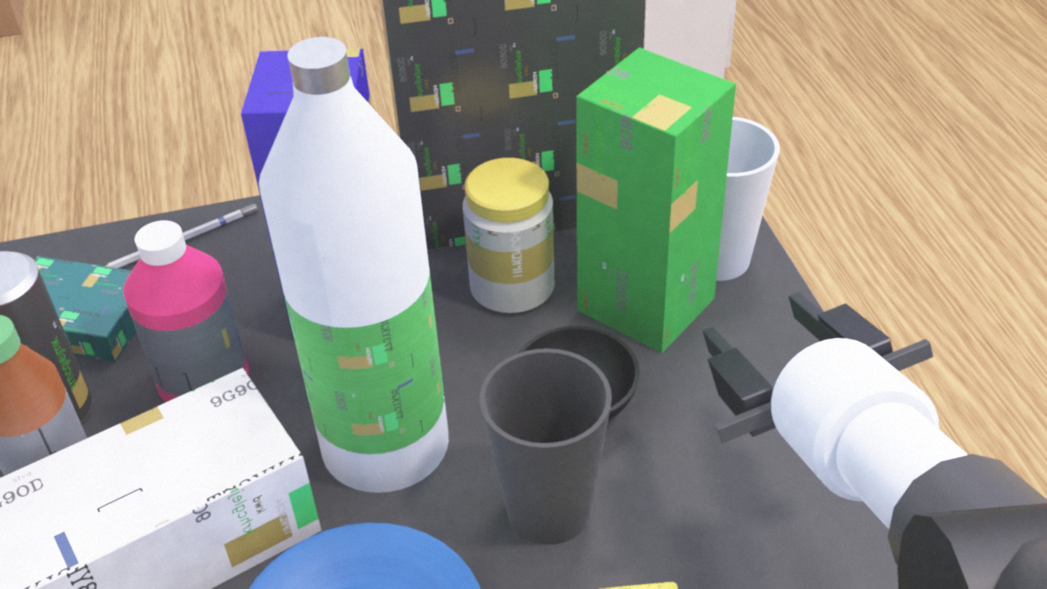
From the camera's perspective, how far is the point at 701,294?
90.1 centimetres

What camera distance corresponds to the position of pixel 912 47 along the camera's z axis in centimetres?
252.2

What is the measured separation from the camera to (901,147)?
7.458 feet

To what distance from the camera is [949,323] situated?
193.3 cm

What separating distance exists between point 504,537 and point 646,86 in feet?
1.009

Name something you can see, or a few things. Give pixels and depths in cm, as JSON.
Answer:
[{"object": "cup", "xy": [547, 414], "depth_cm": 76.9}, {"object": "pencil", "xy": [193, 233], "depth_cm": 99.6}]

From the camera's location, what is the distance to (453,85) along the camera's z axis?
0.877 m

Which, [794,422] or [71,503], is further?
[71,503]

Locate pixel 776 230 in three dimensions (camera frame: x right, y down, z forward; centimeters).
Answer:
(44.3, -11.2, 211.2)

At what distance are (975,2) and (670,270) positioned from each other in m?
2.110

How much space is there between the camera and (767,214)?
2145 mm

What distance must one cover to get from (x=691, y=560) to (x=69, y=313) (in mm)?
490

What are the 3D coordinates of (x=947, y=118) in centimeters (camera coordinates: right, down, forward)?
(82.1, -34.1, 233.6)

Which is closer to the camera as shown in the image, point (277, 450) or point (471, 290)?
point (277, 450)

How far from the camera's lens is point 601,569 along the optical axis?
29.66 inches

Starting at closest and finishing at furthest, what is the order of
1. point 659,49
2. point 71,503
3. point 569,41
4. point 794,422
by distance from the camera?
point 794,422, point 71,503, point 569,41, point 659,49

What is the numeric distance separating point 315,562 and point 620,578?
0.620 ft

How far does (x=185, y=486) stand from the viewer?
2.345 ft
